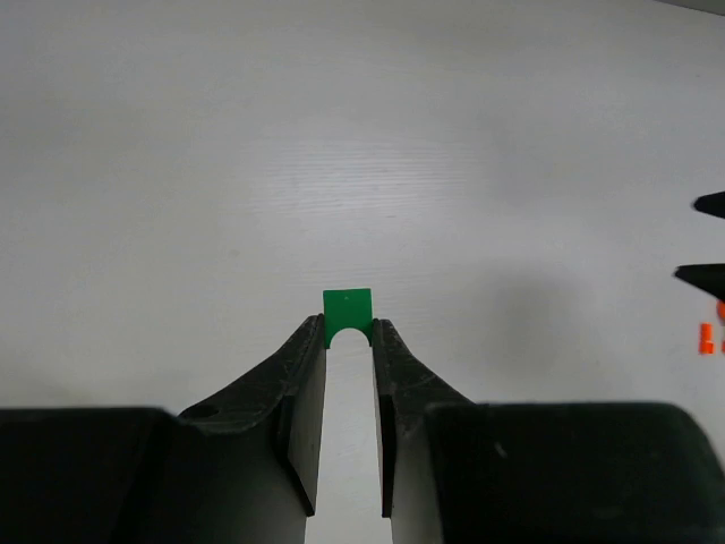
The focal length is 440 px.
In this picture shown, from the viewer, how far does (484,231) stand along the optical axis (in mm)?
467

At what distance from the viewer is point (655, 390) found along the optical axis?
1.873 feet

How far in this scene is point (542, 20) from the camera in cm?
50.3

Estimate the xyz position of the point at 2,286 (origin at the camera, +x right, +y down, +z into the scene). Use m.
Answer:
(-0.255, 0.005, 0.308)

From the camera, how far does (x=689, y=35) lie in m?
0.606

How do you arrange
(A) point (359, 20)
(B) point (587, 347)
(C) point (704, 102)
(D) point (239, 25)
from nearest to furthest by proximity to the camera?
1. (D) point (239, 25)
2. (A) point (359, 20)
3. (B) point (587, 347)
4. (C) point (704, 102)

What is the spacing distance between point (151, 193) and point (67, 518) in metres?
0.358

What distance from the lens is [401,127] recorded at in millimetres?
431

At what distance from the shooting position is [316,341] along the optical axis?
120 millimetres

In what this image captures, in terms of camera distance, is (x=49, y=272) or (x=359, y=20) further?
(x=359, y=20)

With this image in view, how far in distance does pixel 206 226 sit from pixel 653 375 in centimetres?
57.0

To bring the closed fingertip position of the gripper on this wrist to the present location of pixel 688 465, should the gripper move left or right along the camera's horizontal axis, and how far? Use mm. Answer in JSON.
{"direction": "right", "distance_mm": 29}

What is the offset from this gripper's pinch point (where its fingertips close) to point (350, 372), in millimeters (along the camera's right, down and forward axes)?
(-8, 70, 259)

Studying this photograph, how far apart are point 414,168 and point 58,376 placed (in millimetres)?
346

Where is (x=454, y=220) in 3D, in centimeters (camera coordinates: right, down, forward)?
(9.1, -5.9, 45.4)

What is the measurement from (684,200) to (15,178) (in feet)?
2.438

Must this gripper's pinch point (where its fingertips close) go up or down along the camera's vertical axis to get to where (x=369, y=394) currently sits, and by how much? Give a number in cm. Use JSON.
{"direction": "down", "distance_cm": 9.3}

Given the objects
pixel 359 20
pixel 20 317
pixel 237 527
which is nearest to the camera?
pixel 237 527

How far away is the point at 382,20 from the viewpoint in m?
0.424

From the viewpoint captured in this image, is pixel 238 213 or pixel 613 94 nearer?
pixel 238 213

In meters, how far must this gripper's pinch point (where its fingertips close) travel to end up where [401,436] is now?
0.107

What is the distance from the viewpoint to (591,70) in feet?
1.748

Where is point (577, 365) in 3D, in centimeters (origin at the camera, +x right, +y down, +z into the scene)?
(24.9, 10.2, 51.8)

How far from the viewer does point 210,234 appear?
36.2 cm

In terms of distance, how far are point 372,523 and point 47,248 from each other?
0.360 meters

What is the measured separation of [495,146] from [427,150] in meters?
0.085
